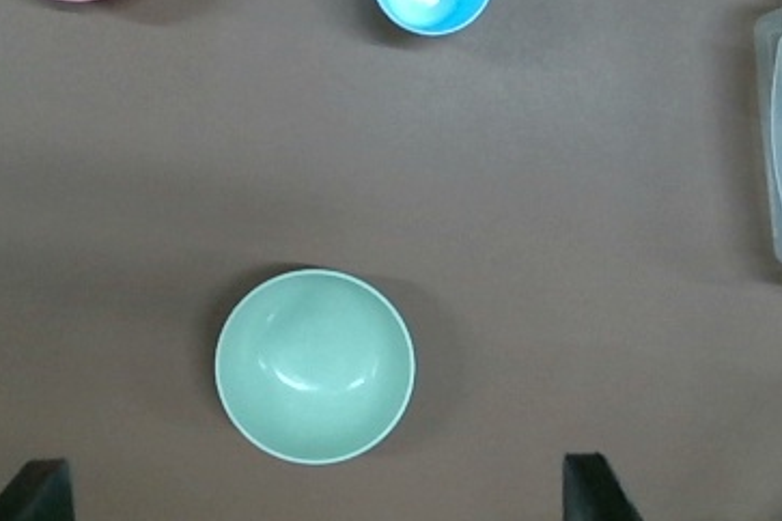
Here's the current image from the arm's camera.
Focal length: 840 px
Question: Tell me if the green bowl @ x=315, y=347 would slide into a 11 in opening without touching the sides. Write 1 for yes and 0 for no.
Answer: 1

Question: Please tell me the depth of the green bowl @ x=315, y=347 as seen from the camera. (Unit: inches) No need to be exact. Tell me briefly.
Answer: Relative to the camera, the green bowl @ x=315, y=347 sits at a depth of 24 in.

